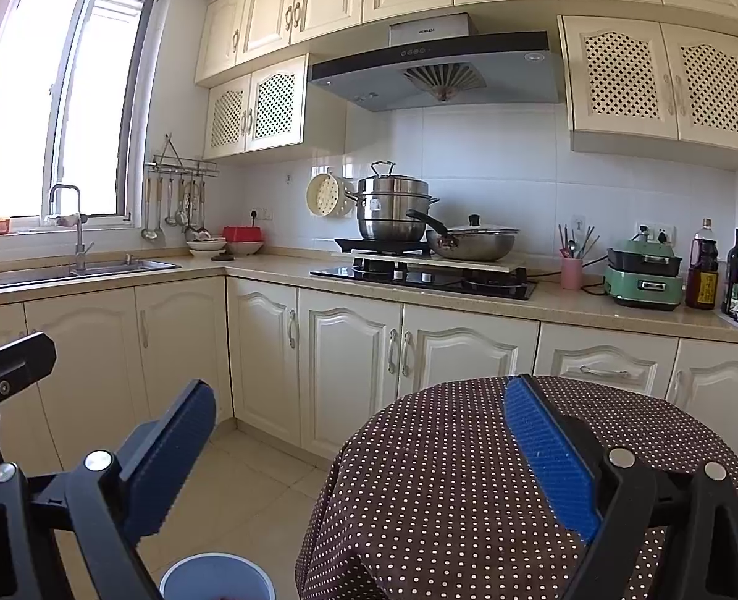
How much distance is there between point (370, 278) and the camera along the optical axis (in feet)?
4.214

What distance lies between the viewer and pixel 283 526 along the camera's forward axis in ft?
3.676

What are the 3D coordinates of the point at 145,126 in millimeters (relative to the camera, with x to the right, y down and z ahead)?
(-1158, -881, 1580)

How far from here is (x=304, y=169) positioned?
6.472 feet

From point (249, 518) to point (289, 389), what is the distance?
0.535 metres

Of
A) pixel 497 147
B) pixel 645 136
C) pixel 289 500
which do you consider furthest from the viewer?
pixel 497 147

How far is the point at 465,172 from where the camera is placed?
153.8 centimetres

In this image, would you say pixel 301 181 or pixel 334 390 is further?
pixel 301 181

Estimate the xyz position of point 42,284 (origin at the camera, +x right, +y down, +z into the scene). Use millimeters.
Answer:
(-1039, -28, 888)

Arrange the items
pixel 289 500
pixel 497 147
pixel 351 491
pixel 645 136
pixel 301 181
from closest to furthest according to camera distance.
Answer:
pixel 351 491 → pixel 645 136 → pixel 289 500 → pixel 497 147 → pixel 301 181

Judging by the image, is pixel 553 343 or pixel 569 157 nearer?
pixel 553 343

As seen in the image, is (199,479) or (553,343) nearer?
(553,343)

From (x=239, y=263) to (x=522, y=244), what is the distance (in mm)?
1223

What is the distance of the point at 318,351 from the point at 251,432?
66.0 cm

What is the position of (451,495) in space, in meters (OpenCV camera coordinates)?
(0.089, 0.211, 0.367)

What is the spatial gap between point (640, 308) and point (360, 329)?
0.886 m

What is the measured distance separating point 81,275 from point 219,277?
1.942 ft

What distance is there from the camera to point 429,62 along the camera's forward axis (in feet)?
3.502

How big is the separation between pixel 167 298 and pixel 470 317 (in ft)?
3.540

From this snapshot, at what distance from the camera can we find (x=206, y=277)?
146.6 centimetres

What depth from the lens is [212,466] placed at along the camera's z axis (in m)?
1.395

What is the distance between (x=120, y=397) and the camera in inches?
45.47

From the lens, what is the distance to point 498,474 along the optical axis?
39.9 cm
